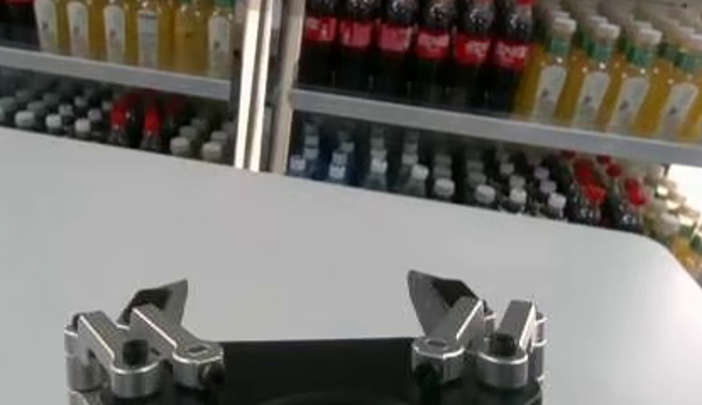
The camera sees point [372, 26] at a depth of 103.9 cm.
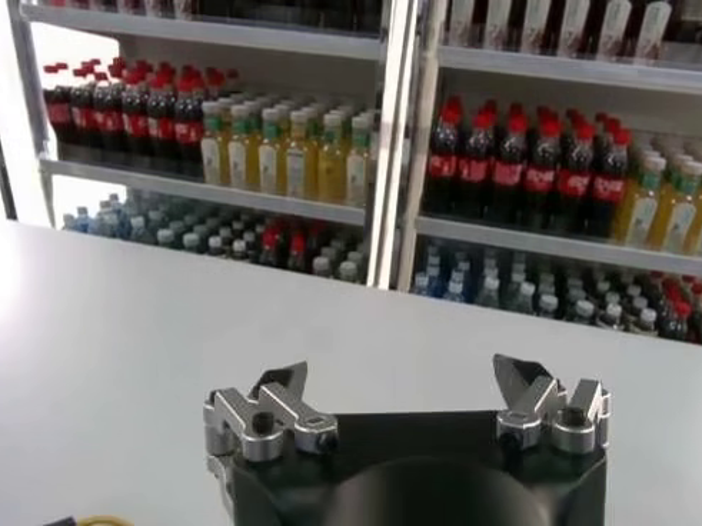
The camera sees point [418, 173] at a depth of 102.4 cm.
